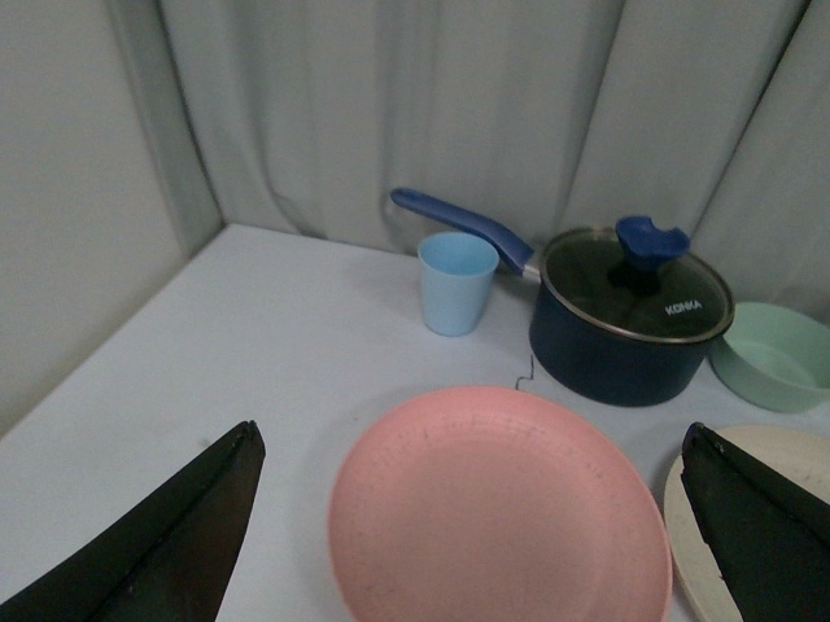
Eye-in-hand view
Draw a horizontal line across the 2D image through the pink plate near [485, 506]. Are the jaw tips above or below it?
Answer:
Above.
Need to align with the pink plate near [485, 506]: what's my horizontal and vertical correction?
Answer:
4.3 cm to the right, 23.9 cm down.
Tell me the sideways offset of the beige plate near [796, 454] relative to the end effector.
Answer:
29.5 cm to the right.
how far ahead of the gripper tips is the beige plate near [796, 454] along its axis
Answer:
22.1 cm.
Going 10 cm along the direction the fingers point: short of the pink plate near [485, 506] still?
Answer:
Yes.
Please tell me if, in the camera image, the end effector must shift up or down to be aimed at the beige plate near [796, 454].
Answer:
Down.
